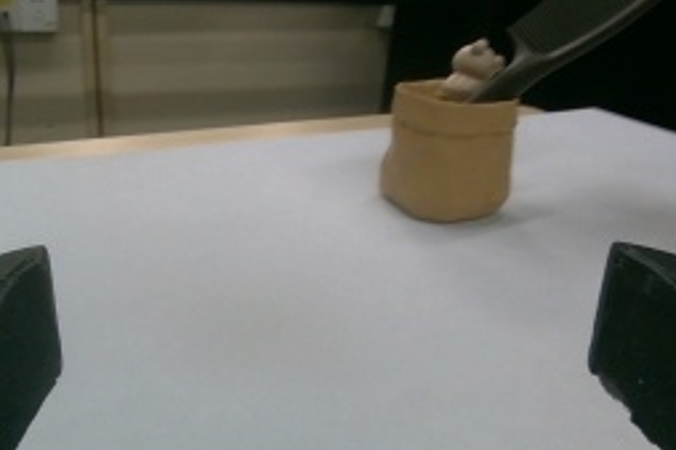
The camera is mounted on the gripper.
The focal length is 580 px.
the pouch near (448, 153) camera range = 34.5cm
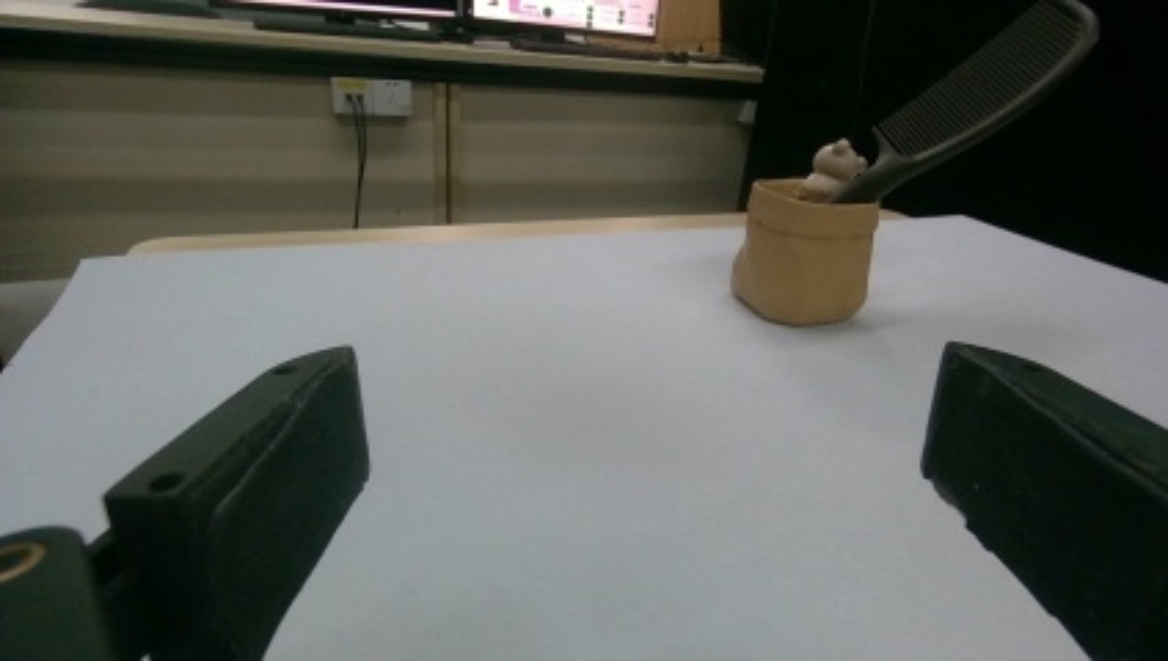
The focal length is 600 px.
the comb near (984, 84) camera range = 32.2cm
